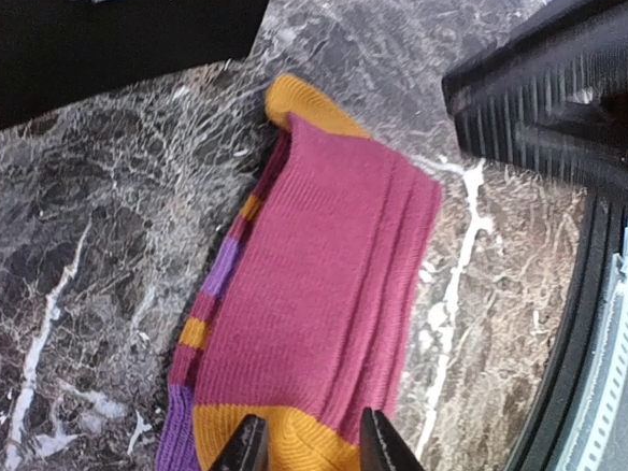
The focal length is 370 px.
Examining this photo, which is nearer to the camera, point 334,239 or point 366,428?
point 366,428

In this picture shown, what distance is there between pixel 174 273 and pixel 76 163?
62mm

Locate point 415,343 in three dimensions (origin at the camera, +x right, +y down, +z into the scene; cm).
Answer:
(4.7, 5.0, 16.2)

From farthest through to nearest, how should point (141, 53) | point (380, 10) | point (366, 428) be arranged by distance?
1. point (380, 10)
2. point (141, 53)
3. point (366, 428)

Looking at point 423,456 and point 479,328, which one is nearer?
point 423,456

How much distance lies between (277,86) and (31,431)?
0.573 ft

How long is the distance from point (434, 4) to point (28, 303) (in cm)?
31.7

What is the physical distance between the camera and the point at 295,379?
0.408 ft

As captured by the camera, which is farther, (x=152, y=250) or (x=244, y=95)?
(x=244, y=95)

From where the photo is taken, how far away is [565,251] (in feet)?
0.735

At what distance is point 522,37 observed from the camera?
0.074m

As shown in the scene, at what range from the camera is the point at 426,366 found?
161 mm

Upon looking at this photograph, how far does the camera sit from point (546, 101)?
0.072m

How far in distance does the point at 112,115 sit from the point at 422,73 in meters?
0.177

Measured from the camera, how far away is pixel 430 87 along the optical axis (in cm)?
20.8

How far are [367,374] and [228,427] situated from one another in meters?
0.057

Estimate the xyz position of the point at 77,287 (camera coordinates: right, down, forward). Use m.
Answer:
(-0.088, 0.020, 0.118)

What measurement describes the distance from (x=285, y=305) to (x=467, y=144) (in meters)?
0.083

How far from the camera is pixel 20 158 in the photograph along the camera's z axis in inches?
4.63

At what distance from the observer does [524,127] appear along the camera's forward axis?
0.257 feet

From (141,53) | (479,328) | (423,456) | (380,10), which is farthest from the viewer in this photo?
(380,10)

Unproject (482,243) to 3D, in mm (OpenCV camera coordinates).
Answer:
(94, 5, 192)

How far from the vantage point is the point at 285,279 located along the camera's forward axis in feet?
0.442
